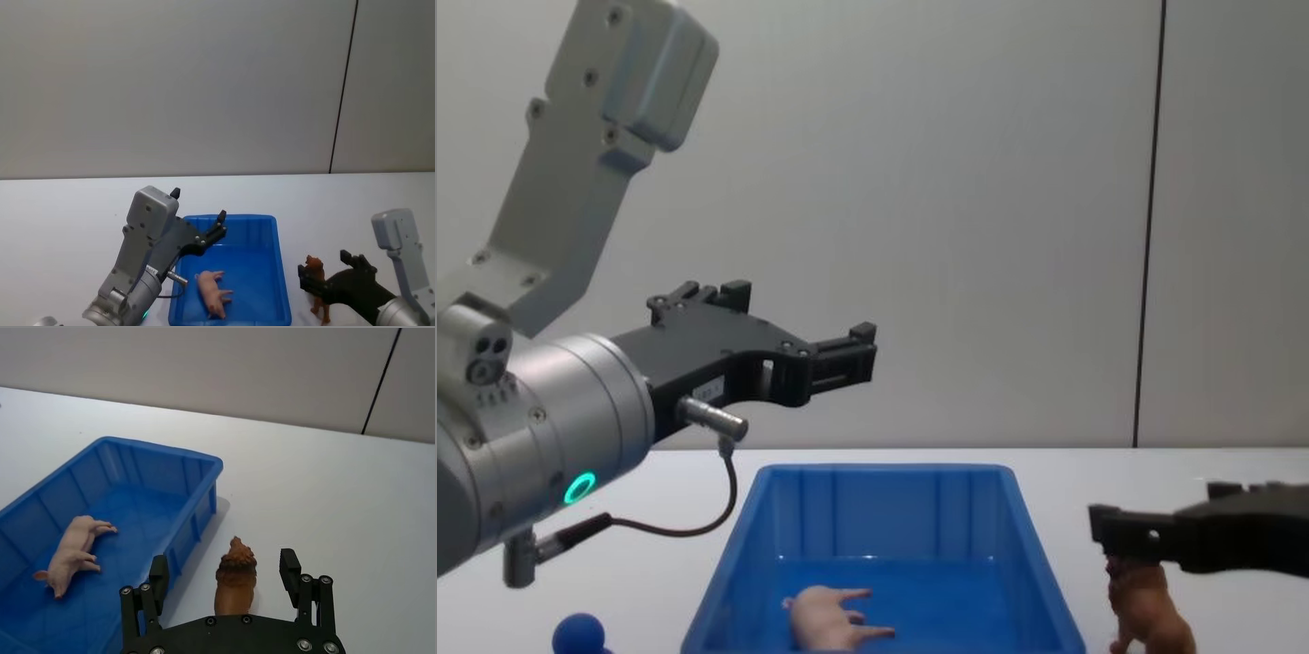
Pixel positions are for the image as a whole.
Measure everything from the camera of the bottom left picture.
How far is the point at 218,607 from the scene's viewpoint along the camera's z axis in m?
0.207

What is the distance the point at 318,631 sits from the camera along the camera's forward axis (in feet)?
0.344

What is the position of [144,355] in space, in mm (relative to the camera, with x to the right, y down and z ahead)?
(-138, -262, 511)

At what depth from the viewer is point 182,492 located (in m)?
0.357

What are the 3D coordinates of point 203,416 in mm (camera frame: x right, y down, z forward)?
(-25, -149, 529)

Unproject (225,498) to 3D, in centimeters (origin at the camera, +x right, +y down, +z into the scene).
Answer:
(1.3, 0.9, 36.4)

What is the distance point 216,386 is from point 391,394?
292 mm

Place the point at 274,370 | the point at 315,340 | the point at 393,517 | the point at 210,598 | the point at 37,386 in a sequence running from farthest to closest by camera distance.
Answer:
the point at 37,386 → the point at 274,370 → the point at 315,340 → the point at 393,517 → the point at 210,598

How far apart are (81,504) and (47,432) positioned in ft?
0.905

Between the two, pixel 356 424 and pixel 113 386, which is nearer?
pixel 356 424

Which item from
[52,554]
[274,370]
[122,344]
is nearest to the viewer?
[52,554]

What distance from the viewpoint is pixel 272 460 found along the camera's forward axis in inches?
16.51

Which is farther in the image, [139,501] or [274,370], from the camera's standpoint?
[274,370]

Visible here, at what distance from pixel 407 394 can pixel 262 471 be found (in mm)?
257

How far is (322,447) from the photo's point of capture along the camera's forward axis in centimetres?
43.9

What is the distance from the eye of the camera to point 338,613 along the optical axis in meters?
0.245

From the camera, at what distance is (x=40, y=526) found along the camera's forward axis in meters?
0.291

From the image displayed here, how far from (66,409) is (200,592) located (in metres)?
0.524

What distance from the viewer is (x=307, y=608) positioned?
5.38 inches

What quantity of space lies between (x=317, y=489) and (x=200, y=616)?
22.9 cm

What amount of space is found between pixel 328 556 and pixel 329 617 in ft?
0.558

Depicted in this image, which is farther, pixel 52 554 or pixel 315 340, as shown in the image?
pixel 315 340

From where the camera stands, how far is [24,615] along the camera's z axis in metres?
0.250
